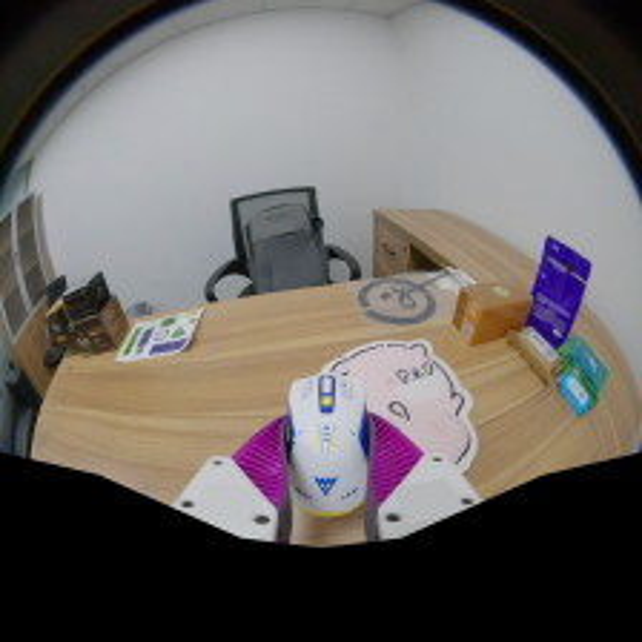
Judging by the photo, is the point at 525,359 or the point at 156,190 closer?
the point at 525,359

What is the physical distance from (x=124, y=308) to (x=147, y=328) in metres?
1.69

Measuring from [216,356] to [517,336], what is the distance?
518mm

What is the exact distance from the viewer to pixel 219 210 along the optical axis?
1393 millimetres

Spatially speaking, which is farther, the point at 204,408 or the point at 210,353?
the point at 210,353

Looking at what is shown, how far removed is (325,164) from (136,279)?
1.59 m

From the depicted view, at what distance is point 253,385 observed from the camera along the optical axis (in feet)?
1.12

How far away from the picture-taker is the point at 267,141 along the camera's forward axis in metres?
1.20

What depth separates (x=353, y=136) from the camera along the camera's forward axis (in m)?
1.23

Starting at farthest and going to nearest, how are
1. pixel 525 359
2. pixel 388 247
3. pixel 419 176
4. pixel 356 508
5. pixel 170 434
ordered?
pixel 419 176, pixel 388 247, pixel 525 359, pixel 170 434, pixel 356 508

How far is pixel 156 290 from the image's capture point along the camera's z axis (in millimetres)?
1601

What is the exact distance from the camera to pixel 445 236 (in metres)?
0.82

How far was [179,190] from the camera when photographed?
125.5 centimetres

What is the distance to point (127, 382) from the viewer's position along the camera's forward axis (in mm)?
346

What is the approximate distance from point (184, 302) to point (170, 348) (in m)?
1.49

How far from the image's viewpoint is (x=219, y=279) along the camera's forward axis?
39.49 inches

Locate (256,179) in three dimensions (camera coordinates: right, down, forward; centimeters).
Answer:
(-39.8, -86.3, 132.5)

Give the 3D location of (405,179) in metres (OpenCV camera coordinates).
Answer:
(0.560, -0.941, 1.415)

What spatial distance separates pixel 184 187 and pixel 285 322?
141.1cm

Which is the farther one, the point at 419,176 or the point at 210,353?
the point at 419,176

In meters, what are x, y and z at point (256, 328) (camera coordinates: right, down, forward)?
(-0.120, 0.015, 0.452)

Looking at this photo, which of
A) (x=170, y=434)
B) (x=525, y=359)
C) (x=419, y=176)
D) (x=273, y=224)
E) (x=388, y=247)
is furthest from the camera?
(x=419, y=176)

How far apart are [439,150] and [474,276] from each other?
107.4 centimetres
